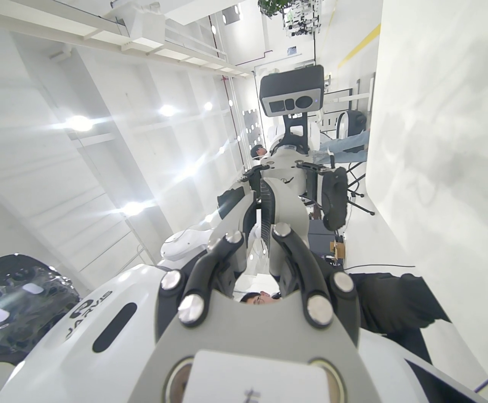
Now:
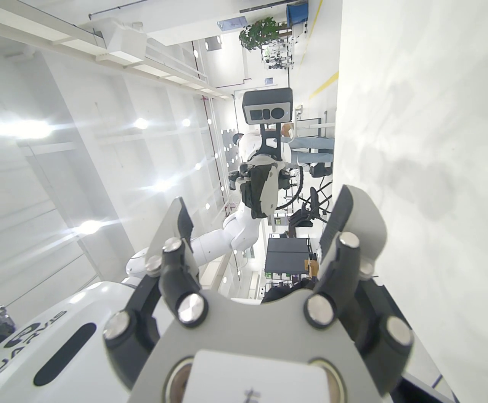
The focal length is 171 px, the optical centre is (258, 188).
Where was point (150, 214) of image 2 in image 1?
[182, 197]
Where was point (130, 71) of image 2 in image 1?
[153, 58]
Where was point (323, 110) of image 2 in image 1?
[355, 79]
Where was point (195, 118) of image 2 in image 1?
[216, 101]
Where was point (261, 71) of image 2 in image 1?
[283, 40]
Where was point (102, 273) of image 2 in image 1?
[147, 248]
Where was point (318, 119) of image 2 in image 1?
[349, 90]
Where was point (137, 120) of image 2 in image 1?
[163, 107]
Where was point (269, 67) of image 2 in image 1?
[292, 34]
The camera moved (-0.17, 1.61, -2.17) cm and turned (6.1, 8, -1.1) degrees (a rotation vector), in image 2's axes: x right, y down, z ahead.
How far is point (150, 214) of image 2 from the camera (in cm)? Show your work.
Same point in image 1: (182, 197)
Lens distortion: small
Without the rotation = (182, 197) rotated by (-6.1, -8, 1.1) degrees = (150, 215)
Disparity in y = 215 − 214 = 1 px, too small to triangulate
Estimated depth ≈ 463.3 cm
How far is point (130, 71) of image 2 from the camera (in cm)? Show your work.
Same point in image 1: (153, 58)
Lens distortion: small
Without the rotation = (153, 58) rotated by (-6.1, -8, 1.1) degrees = (129, 72)
Disparity in x = 129 − 130 = -1 px, too small to triangulate
Estimated depth ≈ 424.2 cm
